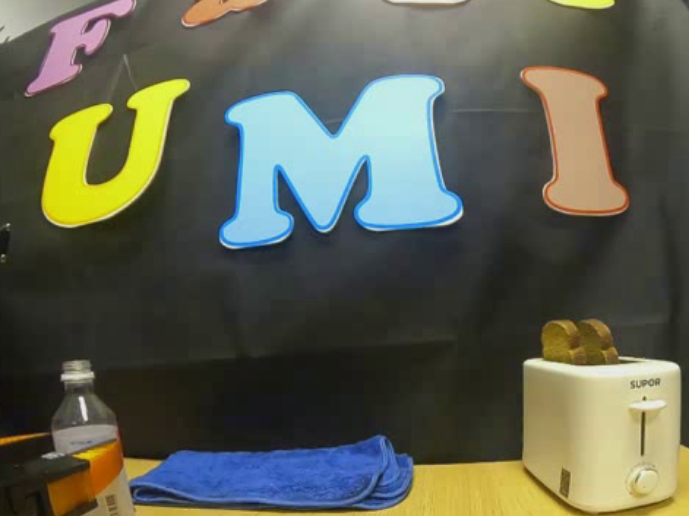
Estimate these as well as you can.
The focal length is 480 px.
camera-to-surface at (604, 430) distance	34.8 centimeters
the surface at (382, 467) depth from viewpoint	50.5 centimeters
depth excess of the surface at (25, 433) over the surface at (324, 464)	14.6 centimeters
the surface at (315, 325) depth (from camera)	64.6 centimeters
the surface at (212, 338) range from camera	66.3 centimeters
